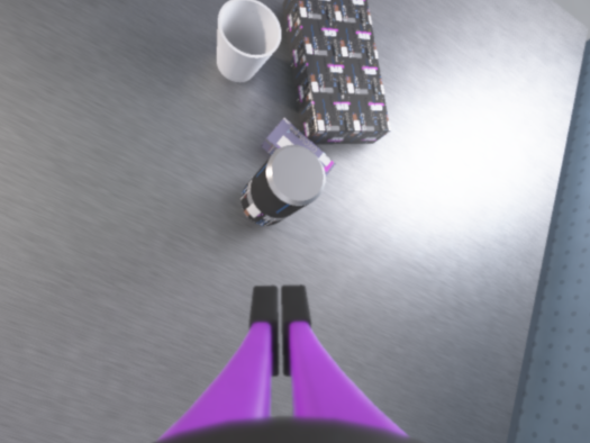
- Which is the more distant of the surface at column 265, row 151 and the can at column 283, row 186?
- the surface at column 265, row 151
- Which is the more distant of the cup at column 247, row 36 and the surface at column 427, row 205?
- the surface at column 427, row 205
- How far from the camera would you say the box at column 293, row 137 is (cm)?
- 52.6cm
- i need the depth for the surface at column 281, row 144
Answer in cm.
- 51.7cm
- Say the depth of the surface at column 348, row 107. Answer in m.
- 0.543m
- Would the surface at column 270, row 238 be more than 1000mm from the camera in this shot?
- nope
